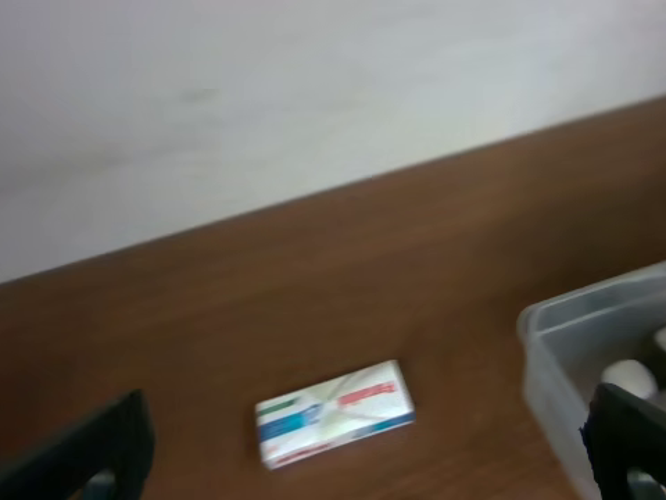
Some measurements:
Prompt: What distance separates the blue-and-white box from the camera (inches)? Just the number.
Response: 15

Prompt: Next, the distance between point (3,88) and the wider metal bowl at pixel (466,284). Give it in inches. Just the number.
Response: wider metal bowl not visible

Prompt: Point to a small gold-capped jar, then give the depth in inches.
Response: no small gold-capped jar visible

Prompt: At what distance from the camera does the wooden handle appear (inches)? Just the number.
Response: not in view

